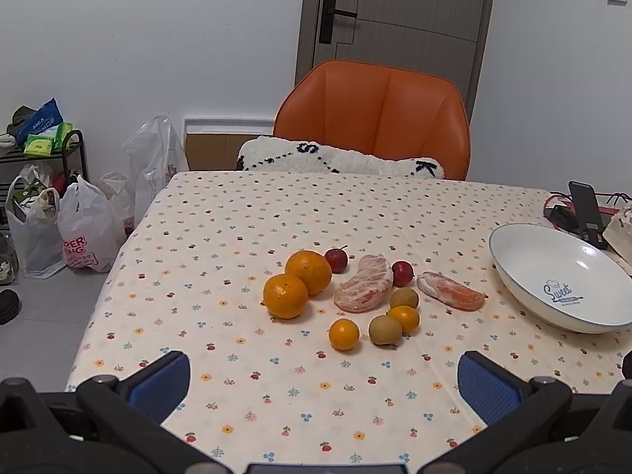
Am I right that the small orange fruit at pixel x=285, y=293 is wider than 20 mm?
Yes

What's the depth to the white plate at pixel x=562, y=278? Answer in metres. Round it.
It's about 0.45 m away.

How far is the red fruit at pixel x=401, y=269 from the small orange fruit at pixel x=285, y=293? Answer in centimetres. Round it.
Approximately 13 cm.

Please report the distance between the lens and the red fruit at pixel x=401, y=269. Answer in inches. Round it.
Depth: 16 in.

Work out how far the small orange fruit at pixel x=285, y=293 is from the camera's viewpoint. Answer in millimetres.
It's roughly 339 mm from the lens.

